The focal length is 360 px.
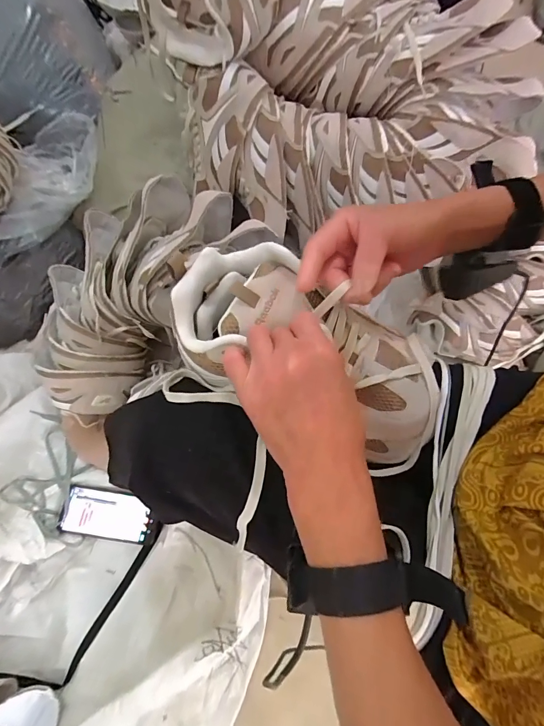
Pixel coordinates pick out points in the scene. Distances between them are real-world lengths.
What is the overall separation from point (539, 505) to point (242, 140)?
537 mm

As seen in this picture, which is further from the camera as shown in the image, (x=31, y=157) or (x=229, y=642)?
(x=31, y=157)

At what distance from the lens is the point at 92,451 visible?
26.16 inches

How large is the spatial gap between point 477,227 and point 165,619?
0.671 metres

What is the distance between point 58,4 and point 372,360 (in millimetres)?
1268

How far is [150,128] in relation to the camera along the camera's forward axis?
0.709 metres

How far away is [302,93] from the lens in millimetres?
552

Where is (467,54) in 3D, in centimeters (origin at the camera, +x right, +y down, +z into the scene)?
(26.0, -40.9, 48.0)

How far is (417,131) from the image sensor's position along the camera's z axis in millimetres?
496

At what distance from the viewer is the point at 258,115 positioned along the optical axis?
1.615 ft

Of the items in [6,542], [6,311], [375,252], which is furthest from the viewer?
[6,311]

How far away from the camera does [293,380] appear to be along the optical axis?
0.217 m

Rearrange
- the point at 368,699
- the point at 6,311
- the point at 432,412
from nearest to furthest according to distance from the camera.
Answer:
the point at 368,699, the point at 432,412, the point at 6,311

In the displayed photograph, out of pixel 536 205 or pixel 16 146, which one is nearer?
pixel 536 205

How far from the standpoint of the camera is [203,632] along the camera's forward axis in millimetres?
560

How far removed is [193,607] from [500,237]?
64.9 cm

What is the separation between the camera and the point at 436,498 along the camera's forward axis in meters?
0.321

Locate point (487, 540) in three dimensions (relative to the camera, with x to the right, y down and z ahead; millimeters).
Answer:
(170, 140, 285)

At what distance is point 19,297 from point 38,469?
35.5 centimetres

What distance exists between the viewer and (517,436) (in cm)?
32.7

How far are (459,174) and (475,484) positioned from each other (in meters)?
0.425

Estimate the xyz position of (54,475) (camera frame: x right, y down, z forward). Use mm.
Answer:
(-383, 199, 638)

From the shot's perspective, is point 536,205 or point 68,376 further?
point 68,376
